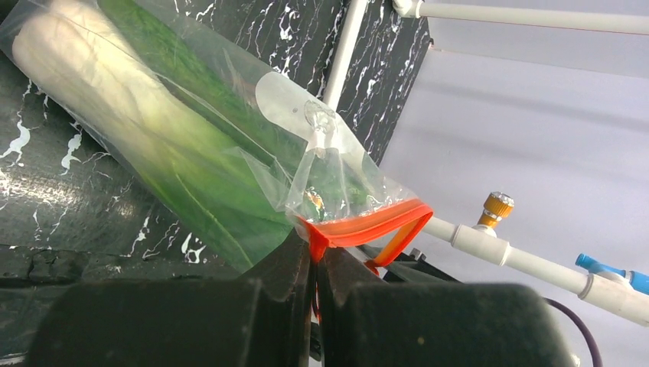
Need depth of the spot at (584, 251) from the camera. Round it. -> about 71 centimetres
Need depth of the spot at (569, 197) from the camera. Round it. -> about 75 centimetres
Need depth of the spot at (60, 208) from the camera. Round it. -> about 27 centimetres
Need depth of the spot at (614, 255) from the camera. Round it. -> about 69 centimetres
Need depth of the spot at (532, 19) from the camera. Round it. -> about 55 centimetres
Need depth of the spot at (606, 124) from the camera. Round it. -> about 76 centimetres
